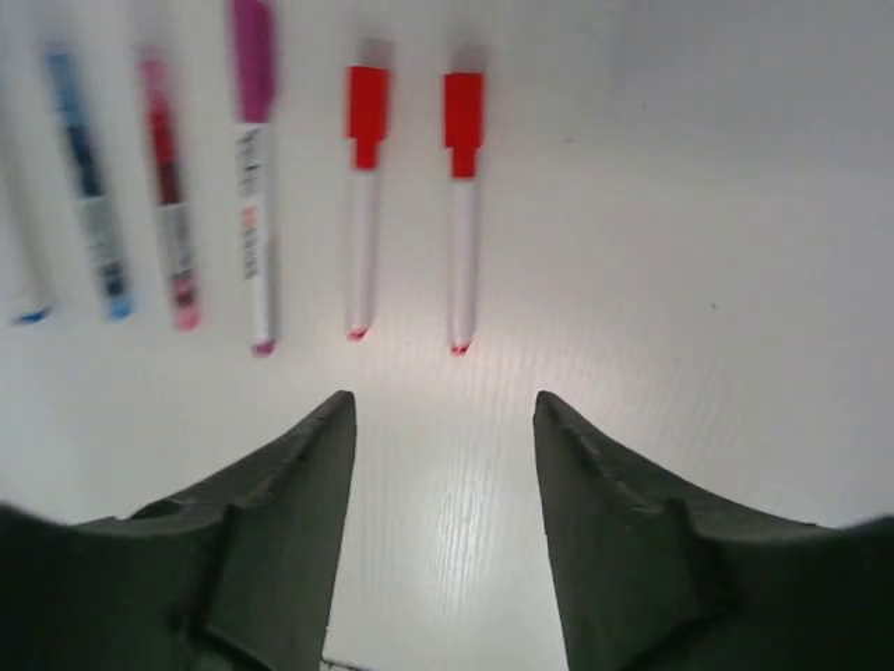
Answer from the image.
For the fingertips to be even with the white pen near (368,83), the arm must advance 4.0 inches.
The side of the gripper that the white pen near (368,83) is on is the left.
